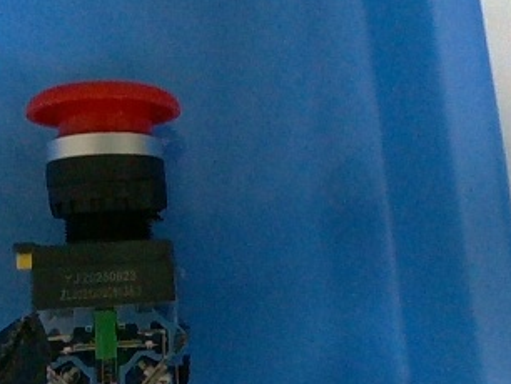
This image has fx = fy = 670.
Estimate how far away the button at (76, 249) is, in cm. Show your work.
Physical size ≈ 3.6 cm
Opposite edges: (15, 252), (171, 246)
Apparent size = √((171 − 15)² + (252 − 246)²) = 156 px
Distance from the camera = focal length × physical size ÷ apparent size = 670 × 3.6 ÷ 156 = 15.5 cm
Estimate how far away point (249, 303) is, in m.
0.182
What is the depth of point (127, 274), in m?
0.151
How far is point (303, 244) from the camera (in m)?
0.187
